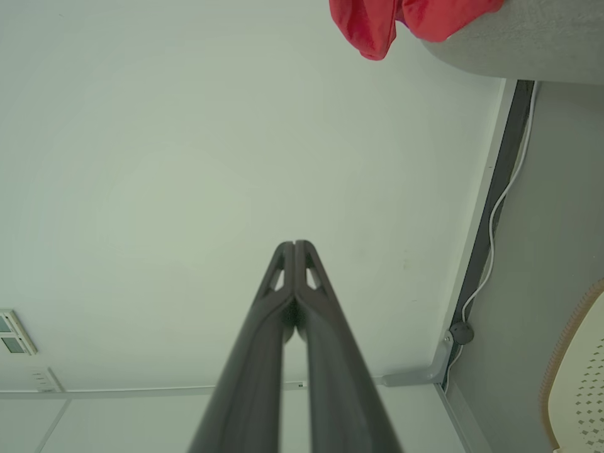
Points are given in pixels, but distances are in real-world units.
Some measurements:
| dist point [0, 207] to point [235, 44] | 57.8 centimeters |
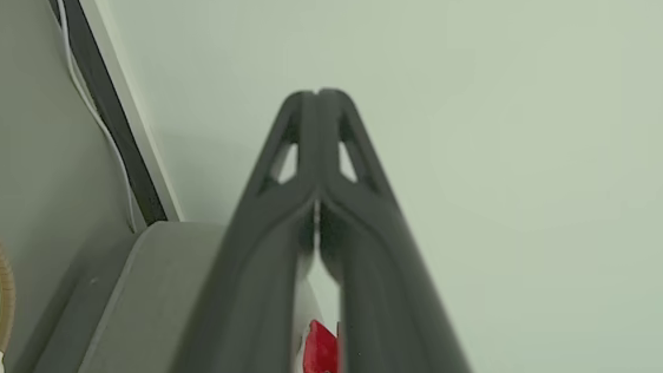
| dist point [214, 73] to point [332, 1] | 18.8 centimeters |
